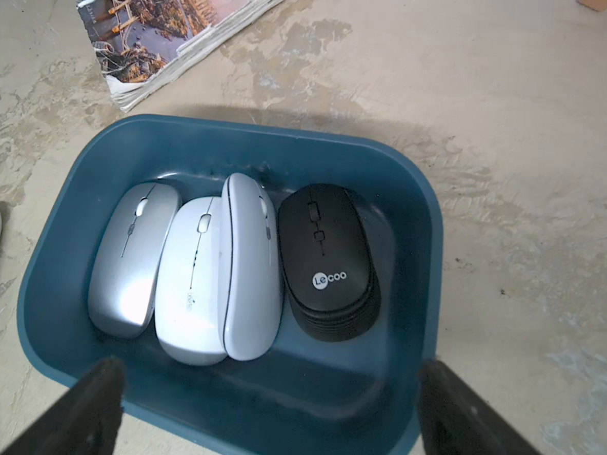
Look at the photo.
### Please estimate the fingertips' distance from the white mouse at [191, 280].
5.9 inches

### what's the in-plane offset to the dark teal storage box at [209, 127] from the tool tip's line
left 1.7 inches, then up 0.6 inches

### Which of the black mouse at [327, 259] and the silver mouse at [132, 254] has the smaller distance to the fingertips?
the black mouse

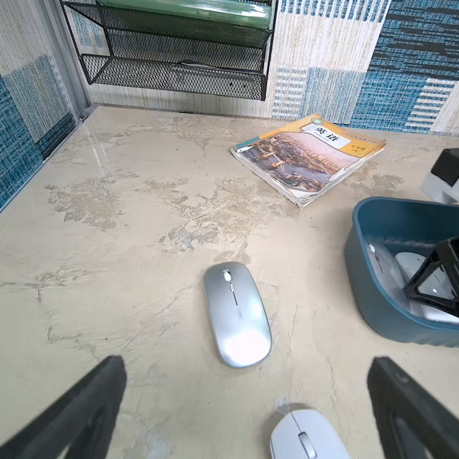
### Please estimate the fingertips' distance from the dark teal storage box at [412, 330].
8.2 inches

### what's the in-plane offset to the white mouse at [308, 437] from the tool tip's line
right 1.7 inches, then down 5.5 inches

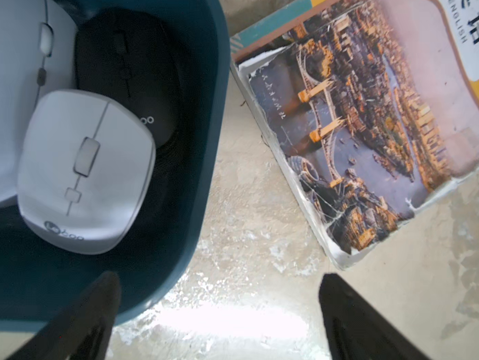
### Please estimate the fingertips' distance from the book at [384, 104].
6.9 inches

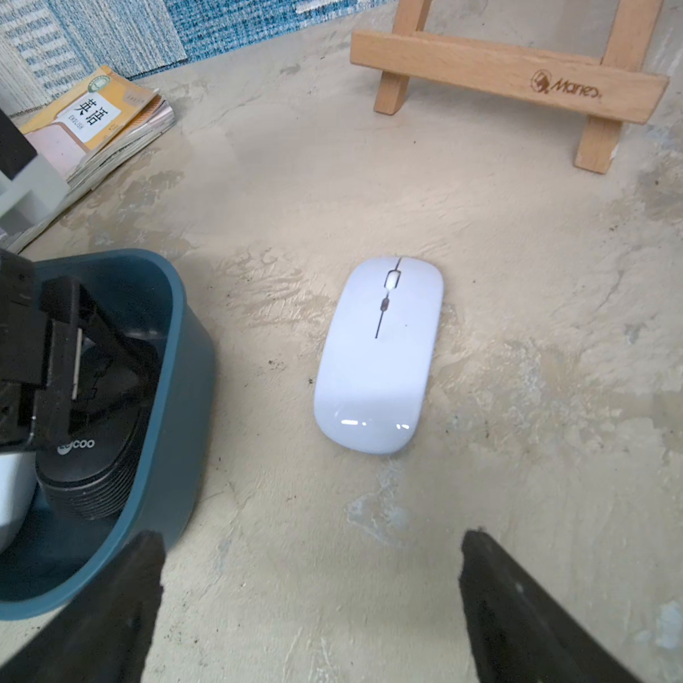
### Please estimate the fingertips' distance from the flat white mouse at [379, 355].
4.6 inches

